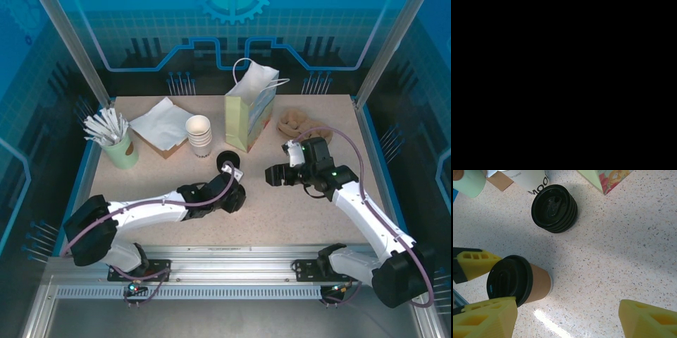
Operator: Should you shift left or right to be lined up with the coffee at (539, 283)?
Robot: left
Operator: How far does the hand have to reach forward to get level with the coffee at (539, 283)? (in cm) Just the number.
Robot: 11.8
